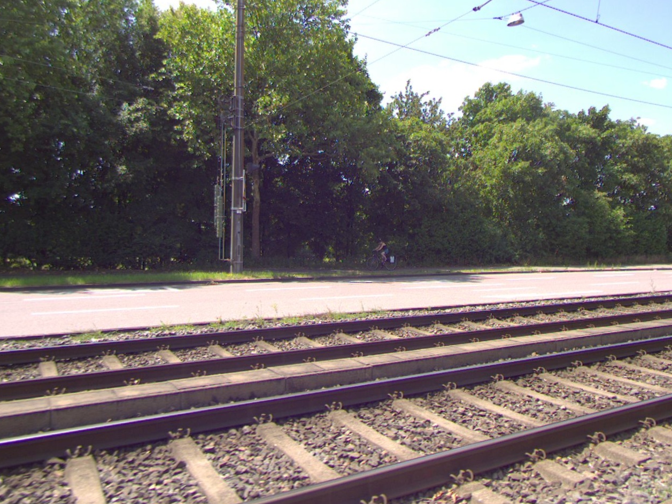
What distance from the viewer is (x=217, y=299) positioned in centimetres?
1185

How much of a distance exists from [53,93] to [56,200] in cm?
465

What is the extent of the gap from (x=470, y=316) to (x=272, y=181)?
2412cm

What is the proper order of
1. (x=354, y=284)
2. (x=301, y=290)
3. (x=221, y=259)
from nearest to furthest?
(x=301, y=290)
(x=354, y=284)
(x=221, y=259)

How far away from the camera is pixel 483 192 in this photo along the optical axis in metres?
34.1

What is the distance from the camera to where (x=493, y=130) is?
3668 centimetres

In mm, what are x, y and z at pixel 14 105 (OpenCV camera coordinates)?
(-12297, -5370, 19416)

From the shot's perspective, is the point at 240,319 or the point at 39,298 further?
the point at 39,298

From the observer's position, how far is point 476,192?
36.6 meters

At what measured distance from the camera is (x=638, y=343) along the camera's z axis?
722 cm

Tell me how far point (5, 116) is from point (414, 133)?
20.1 meters

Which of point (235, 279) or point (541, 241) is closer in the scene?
point (235, 279)

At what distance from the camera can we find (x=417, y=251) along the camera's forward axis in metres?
30.9

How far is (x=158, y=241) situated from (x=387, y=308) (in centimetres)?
1791

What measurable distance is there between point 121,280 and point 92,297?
19.1ft

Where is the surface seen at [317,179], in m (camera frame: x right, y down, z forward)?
(-0.97, -3.72, 27.81)

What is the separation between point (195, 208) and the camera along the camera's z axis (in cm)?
2666

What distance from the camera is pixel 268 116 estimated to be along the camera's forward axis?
23567mm

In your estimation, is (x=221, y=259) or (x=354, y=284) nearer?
(x=354, y=284)

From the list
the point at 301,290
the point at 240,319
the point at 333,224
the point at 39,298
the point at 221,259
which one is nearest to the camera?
the point at 240,319

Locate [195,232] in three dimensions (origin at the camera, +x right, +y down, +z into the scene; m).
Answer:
(-7.30, -0.95, 26.99)

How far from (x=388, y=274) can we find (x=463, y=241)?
39.7 ft

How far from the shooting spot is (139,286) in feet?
50.2
